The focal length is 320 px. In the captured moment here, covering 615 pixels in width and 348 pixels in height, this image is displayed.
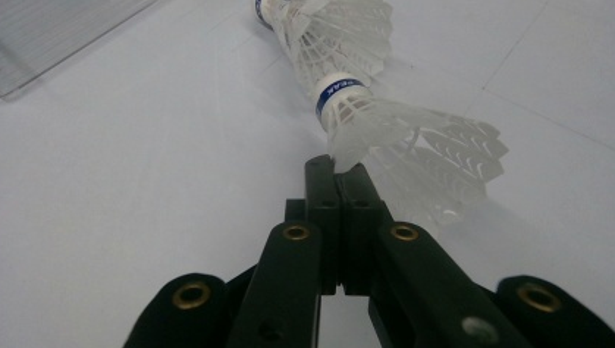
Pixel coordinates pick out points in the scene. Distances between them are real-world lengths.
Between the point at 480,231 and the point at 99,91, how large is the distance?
243 millimetres

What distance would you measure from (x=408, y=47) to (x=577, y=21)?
0.120 metres

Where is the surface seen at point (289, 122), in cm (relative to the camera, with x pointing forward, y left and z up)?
(18.9, 1.0, 3.0)

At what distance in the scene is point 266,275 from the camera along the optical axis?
6.2cm

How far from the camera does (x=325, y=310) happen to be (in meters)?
0.139

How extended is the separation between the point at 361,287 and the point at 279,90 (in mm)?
148

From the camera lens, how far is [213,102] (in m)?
0.200

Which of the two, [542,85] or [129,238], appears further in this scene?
[542,85]

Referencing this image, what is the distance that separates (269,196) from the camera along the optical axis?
16.7cm

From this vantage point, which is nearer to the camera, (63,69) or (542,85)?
(542,85)

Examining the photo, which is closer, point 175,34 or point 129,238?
point 129,238

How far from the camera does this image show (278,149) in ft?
0.593

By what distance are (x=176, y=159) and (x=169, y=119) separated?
0.100 ft

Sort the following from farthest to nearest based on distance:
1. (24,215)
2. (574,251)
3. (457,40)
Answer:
1. (457,40)
2. (24,215)
3. (574,251)

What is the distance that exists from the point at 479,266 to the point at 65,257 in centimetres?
20.0

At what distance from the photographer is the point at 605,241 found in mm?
149

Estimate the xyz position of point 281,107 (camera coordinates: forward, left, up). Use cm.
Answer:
(19.5, 1.6, 4.0)

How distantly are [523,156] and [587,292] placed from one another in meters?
0.070

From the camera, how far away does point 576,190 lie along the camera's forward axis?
0.531 ft

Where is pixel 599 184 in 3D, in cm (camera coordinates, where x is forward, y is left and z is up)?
(16.3, -15.0, -0.5)

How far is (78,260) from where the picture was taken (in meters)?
0.156

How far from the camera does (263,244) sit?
6.10 inches

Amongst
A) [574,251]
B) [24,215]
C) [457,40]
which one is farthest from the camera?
[457,40]
